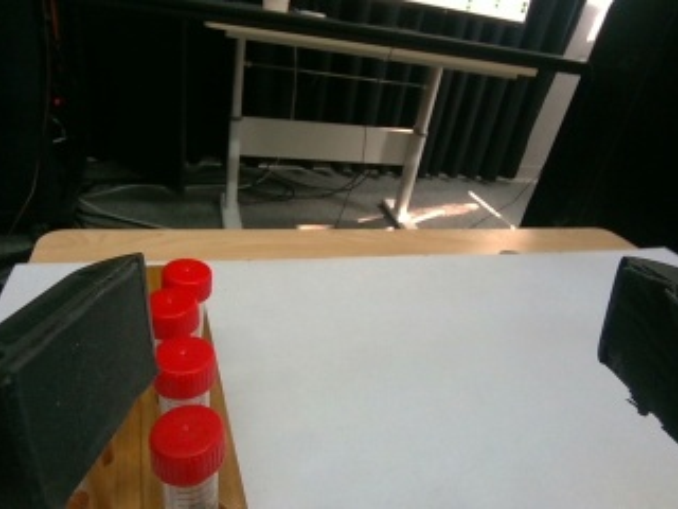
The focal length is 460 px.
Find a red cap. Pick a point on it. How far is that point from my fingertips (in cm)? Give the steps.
Where the fingertips would meet: pixel (371, 286), depth ≈ 11.4 cm
Red cap: pixel (187, 444), depth ≈ 13.1 cm
Forward = object depth - fingertip depth = 13.1 - 11.4 = 1.7 cm
Right of the fingertips ≈ -5.1 cm
Down from the fingertips ≈ 4.7 cm
Distance = √(forward² + right² + down²) = √(1.7² + (-5.1)² + 4.7²) = 7.1 cm
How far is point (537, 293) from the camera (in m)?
0.492
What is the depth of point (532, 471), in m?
0.296
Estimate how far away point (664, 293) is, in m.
0.075
